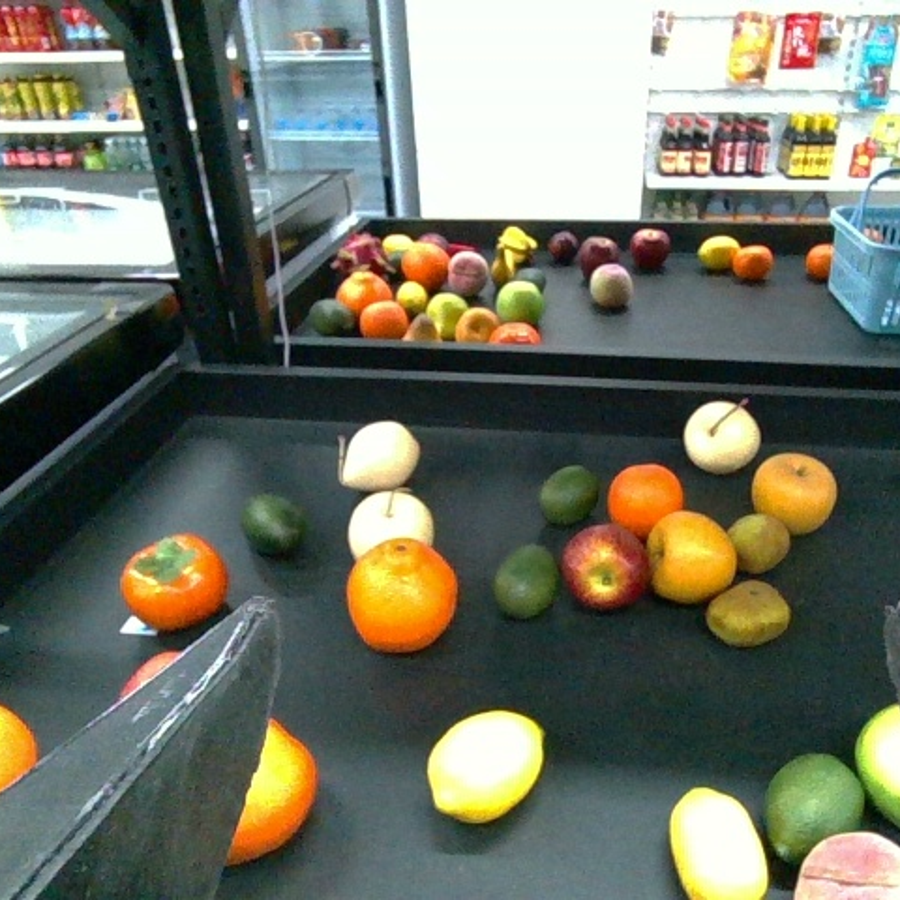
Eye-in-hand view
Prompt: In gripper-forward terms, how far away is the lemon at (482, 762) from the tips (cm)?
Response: 25.3 cm

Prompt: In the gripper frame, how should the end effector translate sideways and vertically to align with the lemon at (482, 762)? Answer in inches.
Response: 1.2 in to the left; 14.0 in down

